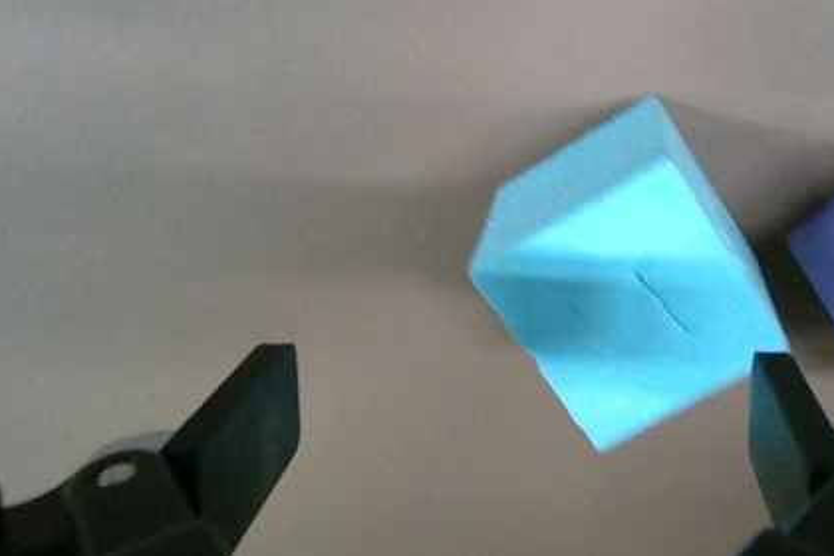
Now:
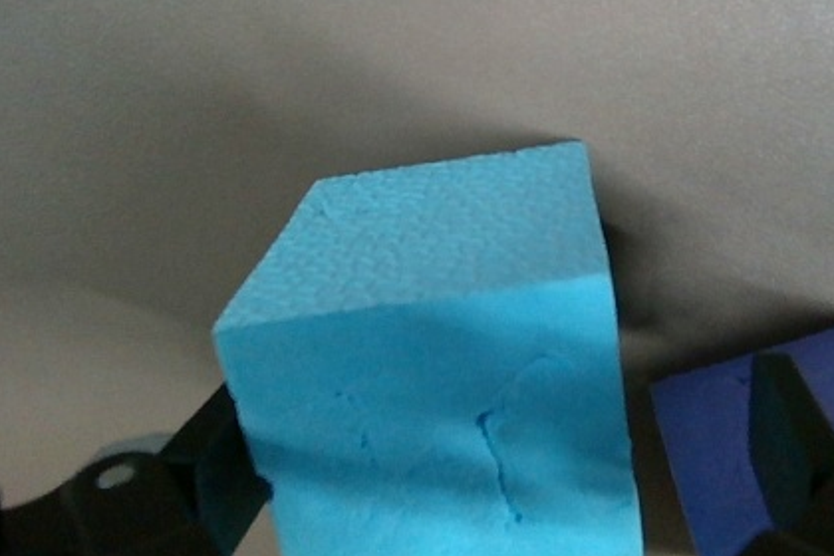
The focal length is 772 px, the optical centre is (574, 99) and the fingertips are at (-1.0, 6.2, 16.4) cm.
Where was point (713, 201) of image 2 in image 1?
[772, 99]
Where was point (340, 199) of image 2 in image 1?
[514, 191]
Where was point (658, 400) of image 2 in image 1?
[791, 244]
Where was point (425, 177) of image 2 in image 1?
[561, 157]
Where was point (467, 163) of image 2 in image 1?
[584, 138]
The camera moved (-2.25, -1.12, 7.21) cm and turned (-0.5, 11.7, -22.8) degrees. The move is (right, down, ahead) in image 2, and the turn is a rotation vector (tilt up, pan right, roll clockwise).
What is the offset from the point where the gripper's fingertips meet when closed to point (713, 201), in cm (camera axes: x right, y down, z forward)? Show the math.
In image 1: (772, 99)
Lens distortion: small
Without the rotation = (772, 99) rotated by (0.5, -11.7, 22.8) degrees = (601, 137)
Disparity in x = 601 - 713 = -112 px
Pixels from centre = 601 - 574 = 27 px
Depth = (focal length · move right - pixels from centre · move ahead) / disparity = (772 · (-2.25) - 27 · 7.21) / (-112) = (-1737 - 194.67) / (-112) = -1931.67 / (-112) = 17.2 cm
Right of the camera = (x - centre x) · depth / focal length = (713 - 574) · 17.2 / 772 = 3.1 cm
Down from the camera = (y - centre y) · depth / focal length = (201 - 99) · 17.2 / 772 = 2.3 cm
Offset = (right, down, depth) - fingertips = (3.1, 2.3, 17.2) - (-1.0, 6.2, 16.4) = (4.1, -3.9, 0.8) cm
Would closing now pinch that exact spot? no
